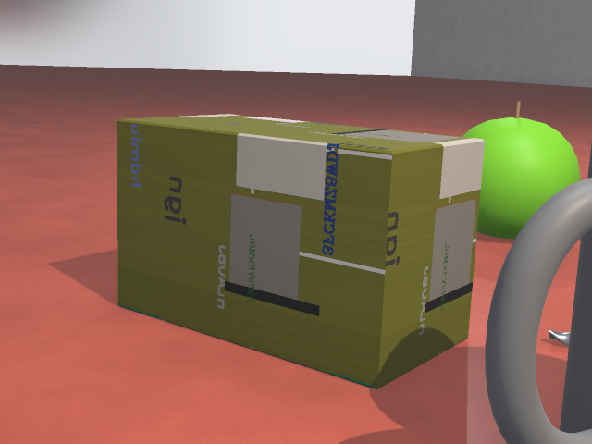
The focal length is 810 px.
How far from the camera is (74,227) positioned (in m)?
0.48

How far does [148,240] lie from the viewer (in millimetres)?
319

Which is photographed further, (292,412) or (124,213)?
(124,213)

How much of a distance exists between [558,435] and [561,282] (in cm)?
24.7

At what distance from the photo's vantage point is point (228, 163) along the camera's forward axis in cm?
28.8

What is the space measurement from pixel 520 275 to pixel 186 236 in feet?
0.57

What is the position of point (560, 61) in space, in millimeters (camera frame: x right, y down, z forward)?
(1479, -899, 4523)

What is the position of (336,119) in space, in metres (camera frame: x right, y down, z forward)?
(0.070, -0.177, 1.395)

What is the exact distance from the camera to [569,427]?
0.20 meters

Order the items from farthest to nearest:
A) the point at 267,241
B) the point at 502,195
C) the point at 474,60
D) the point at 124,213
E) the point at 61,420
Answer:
the point at 474,60 → the point at 502,195 → the point at 124,213 → the point at 267,241 → the point at 61,420

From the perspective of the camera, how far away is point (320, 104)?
1.84m

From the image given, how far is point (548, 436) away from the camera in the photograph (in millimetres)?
164

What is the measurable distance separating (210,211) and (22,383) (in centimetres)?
8.8

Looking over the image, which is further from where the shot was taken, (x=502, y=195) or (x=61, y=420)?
(x=502, y=195)

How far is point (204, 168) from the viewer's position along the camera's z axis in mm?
295

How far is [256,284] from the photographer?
0.29 meters

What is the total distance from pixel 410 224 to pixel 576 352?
0.08m

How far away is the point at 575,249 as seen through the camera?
1.561 ft

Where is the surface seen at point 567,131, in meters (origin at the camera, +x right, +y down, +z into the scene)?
(0.447, -0.149, 1.330)

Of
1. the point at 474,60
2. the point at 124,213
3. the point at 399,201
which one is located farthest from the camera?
the point at 474,60

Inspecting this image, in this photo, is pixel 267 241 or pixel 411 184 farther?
pixel 267 241

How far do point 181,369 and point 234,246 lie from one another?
0.157ft

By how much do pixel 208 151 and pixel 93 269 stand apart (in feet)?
0.42
